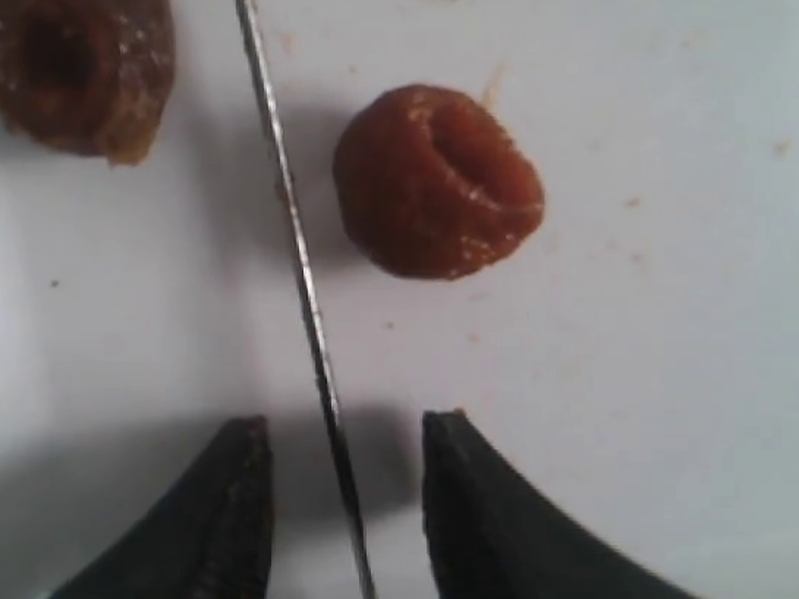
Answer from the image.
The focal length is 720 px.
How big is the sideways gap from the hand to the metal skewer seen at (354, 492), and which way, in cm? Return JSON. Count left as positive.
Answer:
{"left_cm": -0.2}
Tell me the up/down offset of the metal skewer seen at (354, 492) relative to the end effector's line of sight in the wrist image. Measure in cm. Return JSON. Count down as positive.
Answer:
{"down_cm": 0.8}
